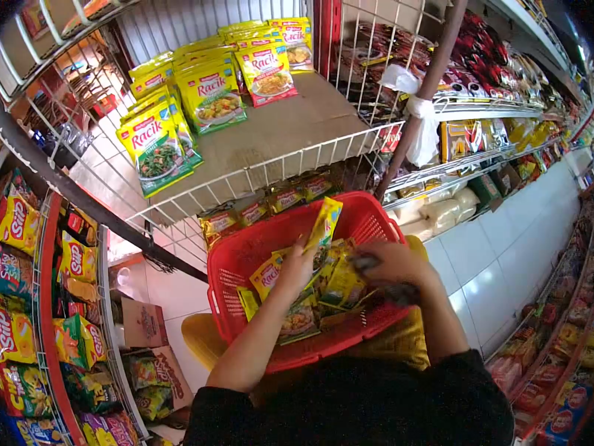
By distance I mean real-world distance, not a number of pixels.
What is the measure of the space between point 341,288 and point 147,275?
3.708ft

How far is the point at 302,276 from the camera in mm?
361

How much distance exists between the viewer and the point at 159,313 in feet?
3.101

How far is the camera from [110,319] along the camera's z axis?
1.919 feet

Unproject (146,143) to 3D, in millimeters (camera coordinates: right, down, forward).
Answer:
(-246, -134, 301)

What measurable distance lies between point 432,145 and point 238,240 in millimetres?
428

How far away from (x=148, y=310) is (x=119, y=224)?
86.7cm

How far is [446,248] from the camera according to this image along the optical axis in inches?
41.41

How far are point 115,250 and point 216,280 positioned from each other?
4.419ft

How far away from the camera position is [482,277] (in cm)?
97.4

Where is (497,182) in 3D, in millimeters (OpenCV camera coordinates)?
(1066, -227, 848)

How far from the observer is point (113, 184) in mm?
1514

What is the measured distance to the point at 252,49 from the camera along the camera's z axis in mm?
378

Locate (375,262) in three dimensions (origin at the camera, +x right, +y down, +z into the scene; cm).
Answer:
(13.7, 6.8, 38.1)

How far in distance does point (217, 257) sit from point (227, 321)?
133mm

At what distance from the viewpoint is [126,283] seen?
0.919 m

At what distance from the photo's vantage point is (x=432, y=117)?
0.287m
